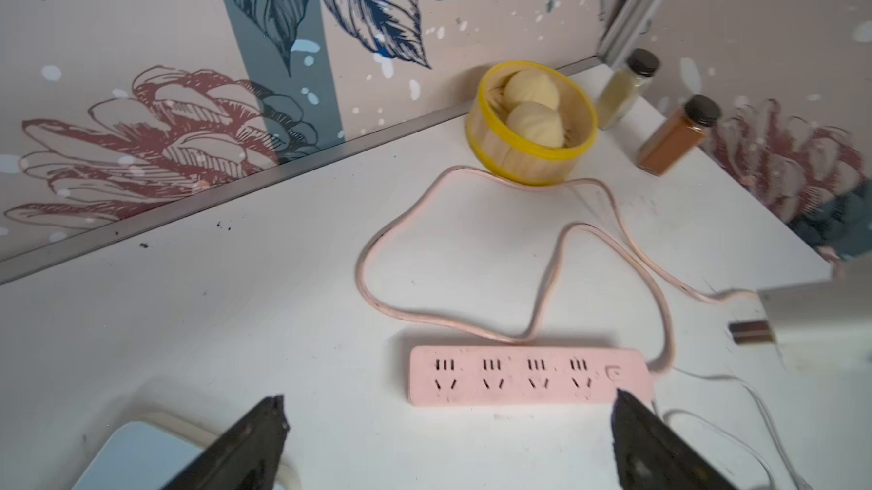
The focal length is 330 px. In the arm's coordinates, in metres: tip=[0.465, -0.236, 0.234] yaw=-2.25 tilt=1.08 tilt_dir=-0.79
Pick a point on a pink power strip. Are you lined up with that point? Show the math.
Pink power strip: at (458, 375)
Going straight down, the gripper lands at: (387, 446)
Gap right in the picture ≈ 0.053 m
Gap up in the picture ≈ 0.048 m
Picture right, in the arm's axes = (cos(yaw), sin(yaw)) = (cos(-2.25), sin(-2.25)) = (-0.628, -0.778)
Picture up, in the arm's axes = (-sin(yaw), cos(yaw)) = (0.778, -0.628)
Move = gap right * picture right + gap up * picture up = 0.053 * (-0.628, -0.778) + 0.048 * (0.778, -0.628) = (0.004, -0.071) m
Target = tip + move = (0.465, -0.236) + (0.004, -0.071) = (0.469, -0.307) m
Distance to move = sqrt(0.004^2 + (-0.071)^2) = 0.071 m
Lined up (within 0.02 m)? 0.071 >= 0.02, so no
